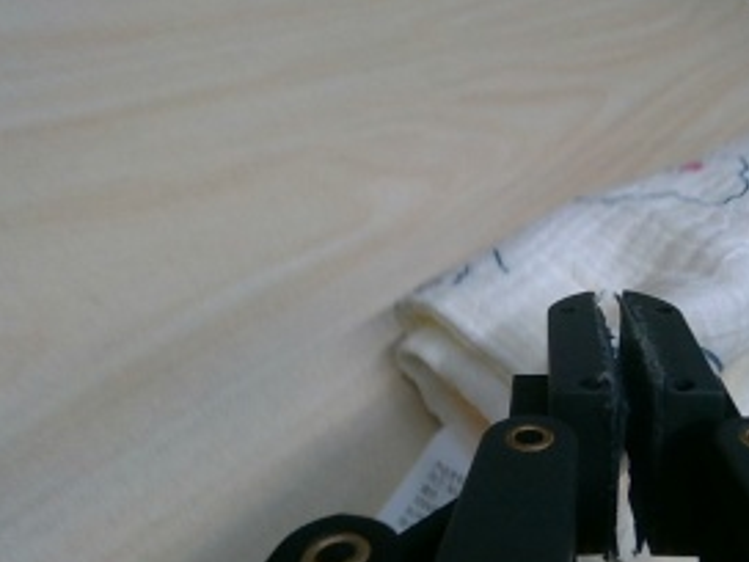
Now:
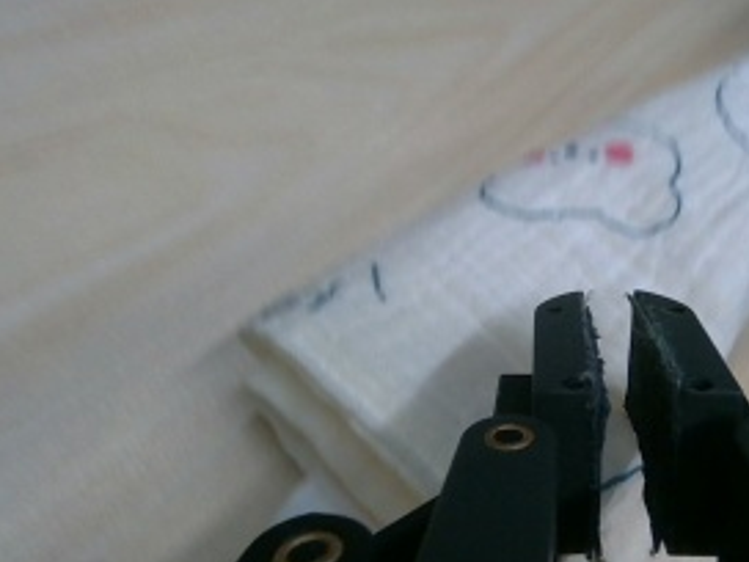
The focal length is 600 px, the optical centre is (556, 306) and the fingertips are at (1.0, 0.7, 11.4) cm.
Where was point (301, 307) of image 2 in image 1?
[446, 282]
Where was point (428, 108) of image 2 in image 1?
[542, 155]
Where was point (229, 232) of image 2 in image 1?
[386, 240]
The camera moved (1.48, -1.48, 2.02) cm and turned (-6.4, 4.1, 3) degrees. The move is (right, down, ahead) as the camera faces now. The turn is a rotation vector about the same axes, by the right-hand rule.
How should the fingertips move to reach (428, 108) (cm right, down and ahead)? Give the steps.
In image 1: (542, 155)
Lens distortion: small
With the camera's turn undone = (542, 155) rotated by (6.4, -4.1, -3) degrees = (488, 83)
Parallax in x = 488 - 428 = 60 px
Pixels from centre = 488 - 556 = -68 px
Depth = (focal length * move right - pixels from centre * move ahead) / parallax = (600 * 1.48 - (-68) * 2.02) / 60 = (888 - (-137.36)) / 60 = 1025.36 / 60 = 17.1 cm
Right of the camera = (x - centre x) * depth / focal length = (428 - 556) * 17.1 / 600 = -3.6 cm
Down from the camera = (y - centre y) * depth / focal length = (108 - 306) * 17.1 / 600 = -5.6 cm
From the fingertips = (right, down, depth) - fingertips = (-3.6, -5.6, 17.1) - (1.0, 0.7, 11.4) = (-4.6, -6.3, 5.7) cm
Would closing now pinch that exact spot? no
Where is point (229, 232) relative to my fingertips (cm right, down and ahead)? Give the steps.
In image 1: (386, 240)
Lens distortion: small
With the camera's turn undone = (386, 240) rotated by (6.4, -4.1, -3) degrees = (330, 179)
Parallax in x = 330 - 229 = 101 px
Pixels from centre = 330 - 556 = -226 px
Depth = (focal length * move right - pixels from centre * move ahead) / parallax = (600 * 1.48 - (-226) * 2.02) / 101 = (888 - (-456.52)) / 101 = 1344.52 / 101 = 13.3 cm
Right of the camera = (x - centre x) * depth / focal length = (229 - 556) * 13.3 / 600 = -7.2 cm
Down from the camera = (y - centre y) * depth / focal length = (232 - 306) * 13.3 / 600 = -1.6 cm
From the fingertips = (right, down, depth) - fingertips = (-7.2, -1.6, 13.3) - (1.0, 0.7, 11.4) = (-8.2, -2.3, 1.9) cm
Would closing now pinch that exact spot? no
